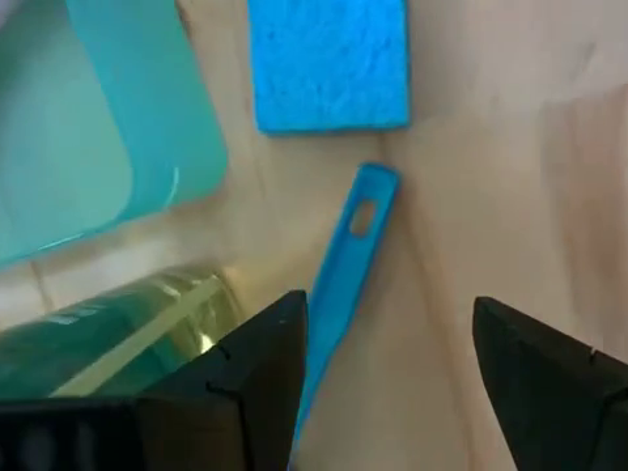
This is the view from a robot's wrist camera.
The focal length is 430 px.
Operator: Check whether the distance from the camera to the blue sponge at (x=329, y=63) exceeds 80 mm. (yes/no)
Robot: Yes
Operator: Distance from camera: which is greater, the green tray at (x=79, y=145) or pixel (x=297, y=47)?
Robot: Of the pair the green tray at (x=79, y=145) and pixel (x=297, y=47), the one farther out is the green tray at (x=79, y=145).
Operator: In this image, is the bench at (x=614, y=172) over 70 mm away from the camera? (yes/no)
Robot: Yes
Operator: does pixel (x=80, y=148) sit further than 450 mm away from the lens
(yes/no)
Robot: No
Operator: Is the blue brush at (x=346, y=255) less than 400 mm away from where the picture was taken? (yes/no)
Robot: Yes
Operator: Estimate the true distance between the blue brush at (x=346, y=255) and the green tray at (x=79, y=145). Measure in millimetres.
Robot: distance from the blue brush at (x=346, y=255) to the green tray at (x=79, y=145) is roughly 151 mm
